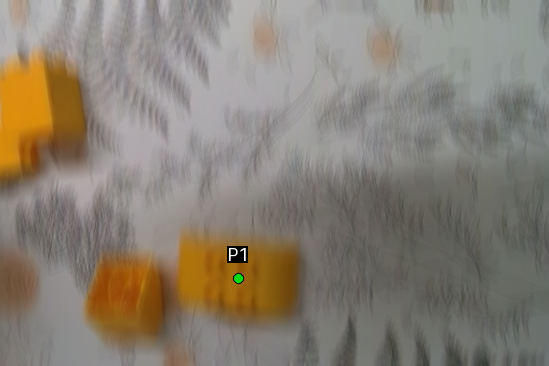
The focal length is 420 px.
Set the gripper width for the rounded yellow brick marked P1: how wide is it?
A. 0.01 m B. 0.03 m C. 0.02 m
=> B
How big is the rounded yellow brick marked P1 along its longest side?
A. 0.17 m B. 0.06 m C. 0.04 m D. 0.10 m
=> B
